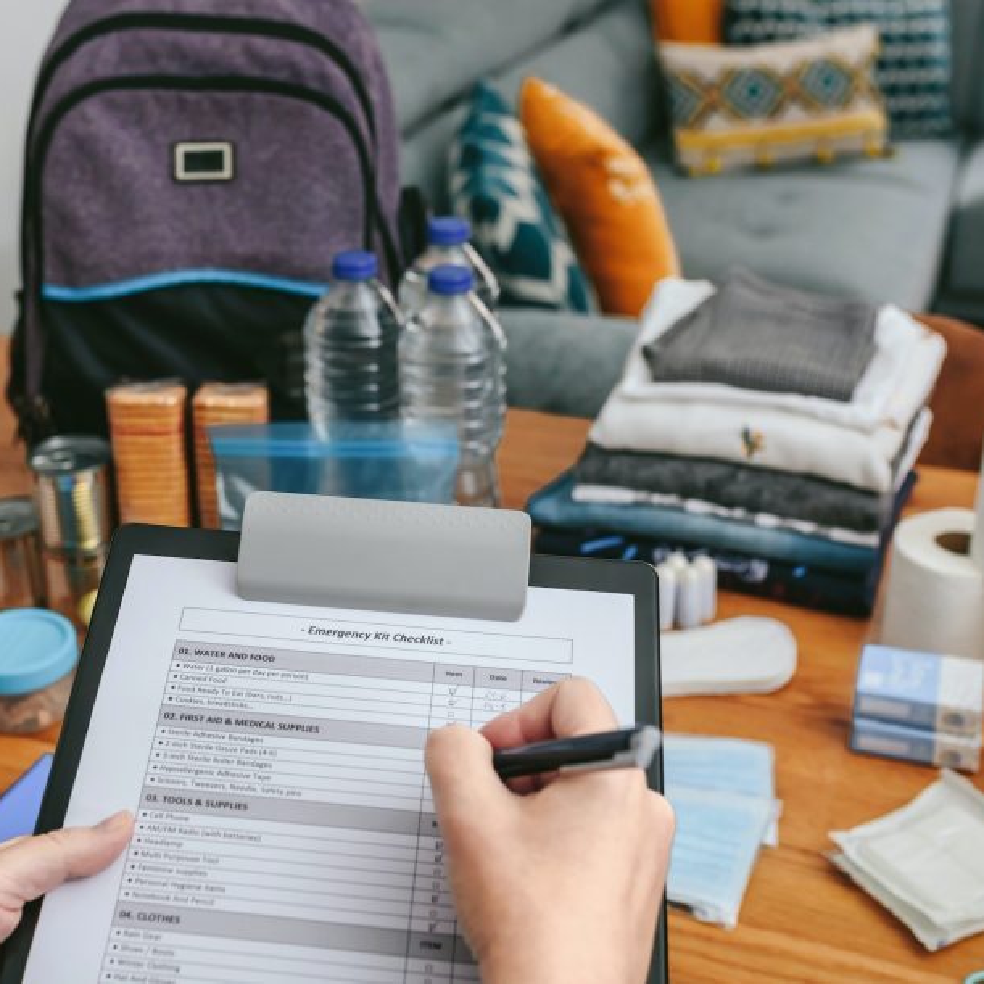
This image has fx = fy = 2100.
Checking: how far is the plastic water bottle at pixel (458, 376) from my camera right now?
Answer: around 5.7 ft
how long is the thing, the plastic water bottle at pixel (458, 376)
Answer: around 0.6 ft
